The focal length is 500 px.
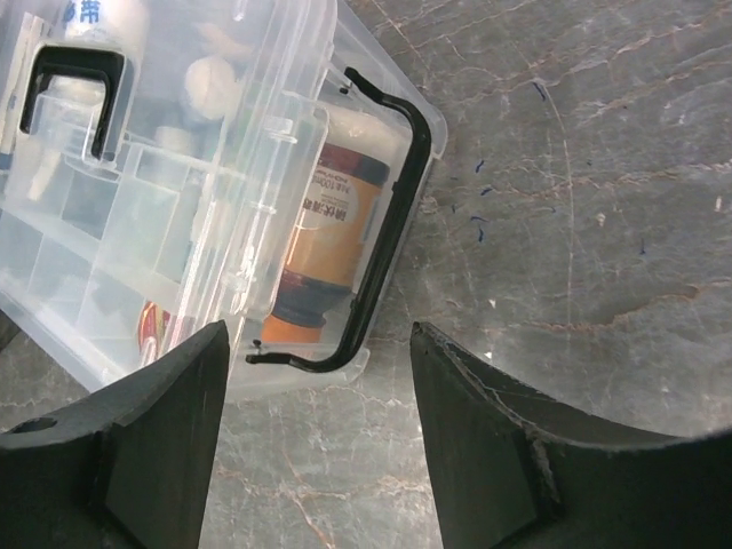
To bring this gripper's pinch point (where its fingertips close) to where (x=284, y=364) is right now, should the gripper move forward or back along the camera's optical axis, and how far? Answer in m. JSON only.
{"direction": "forward", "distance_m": 0.049}

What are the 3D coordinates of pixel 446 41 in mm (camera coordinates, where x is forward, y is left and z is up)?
(265, -42, 123)

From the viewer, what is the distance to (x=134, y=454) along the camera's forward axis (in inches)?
2.86

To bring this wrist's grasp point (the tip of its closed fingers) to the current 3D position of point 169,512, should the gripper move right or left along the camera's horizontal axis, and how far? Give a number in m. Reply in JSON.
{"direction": "left", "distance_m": 0.022}

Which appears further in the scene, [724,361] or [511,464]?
[724,361]

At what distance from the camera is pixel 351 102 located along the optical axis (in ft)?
0.67

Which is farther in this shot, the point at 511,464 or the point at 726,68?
the point at 726,68

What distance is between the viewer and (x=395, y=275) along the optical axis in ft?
0.86

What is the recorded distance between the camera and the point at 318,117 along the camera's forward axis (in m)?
0.15

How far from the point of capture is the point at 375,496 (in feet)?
0.83

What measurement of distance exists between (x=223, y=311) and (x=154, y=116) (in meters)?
0.08

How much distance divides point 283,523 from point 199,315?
0.598ft

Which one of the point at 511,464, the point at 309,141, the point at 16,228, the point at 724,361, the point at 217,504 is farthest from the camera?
the point at 217,504

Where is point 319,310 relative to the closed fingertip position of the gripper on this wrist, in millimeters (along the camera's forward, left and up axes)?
(79, 7, 1)

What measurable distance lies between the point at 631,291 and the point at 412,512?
142mm

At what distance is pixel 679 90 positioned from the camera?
0.21m

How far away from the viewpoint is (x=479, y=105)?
0.25 meters

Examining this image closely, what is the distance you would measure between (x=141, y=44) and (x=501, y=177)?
0.548 feet

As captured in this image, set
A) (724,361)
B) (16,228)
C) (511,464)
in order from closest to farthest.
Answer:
1. (511,464)
2. (724,361)
3. (16,228)

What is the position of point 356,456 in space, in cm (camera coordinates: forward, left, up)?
(26.1, 0.6, -9.6)

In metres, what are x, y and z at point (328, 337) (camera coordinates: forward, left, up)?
(0.241, 0.019, -0.031)

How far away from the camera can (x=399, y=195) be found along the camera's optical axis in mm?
188

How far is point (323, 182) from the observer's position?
0.21 m

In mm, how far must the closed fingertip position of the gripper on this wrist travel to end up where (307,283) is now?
73

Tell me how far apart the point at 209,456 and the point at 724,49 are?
0.781ft

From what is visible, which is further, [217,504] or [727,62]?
[217,504]

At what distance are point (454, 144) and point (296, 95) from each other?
129mm
